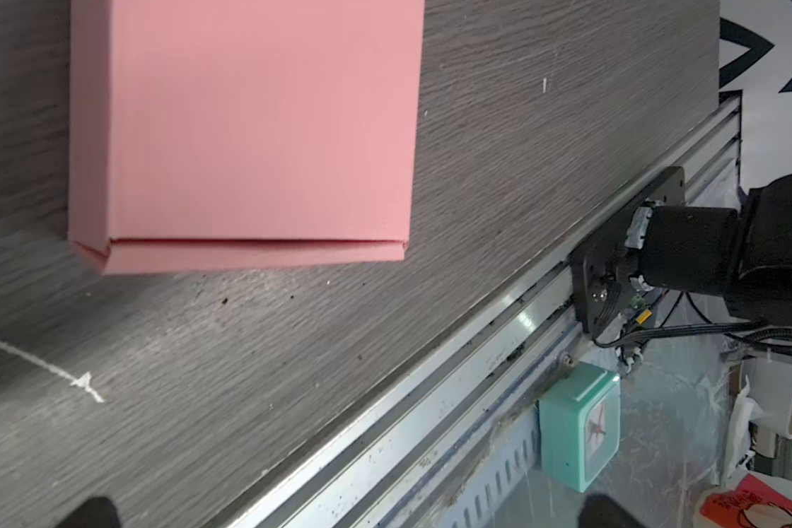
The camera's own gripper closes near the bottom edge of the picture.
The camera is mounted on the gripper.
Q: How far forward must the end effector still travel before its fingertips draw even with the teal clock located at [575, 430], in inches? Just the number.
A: 6.4
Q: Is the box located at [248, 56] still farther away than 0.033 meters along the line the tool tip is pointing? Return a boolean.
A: True
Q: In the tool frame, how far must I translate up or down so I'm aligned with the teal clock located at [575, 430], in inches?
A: 5.6 down
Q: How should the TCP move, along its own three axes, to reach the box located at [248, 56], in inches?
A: 1.0 to the left, then 3.0 up, then 3.0 forward
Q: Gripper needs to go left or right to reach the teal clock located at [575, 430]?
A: right
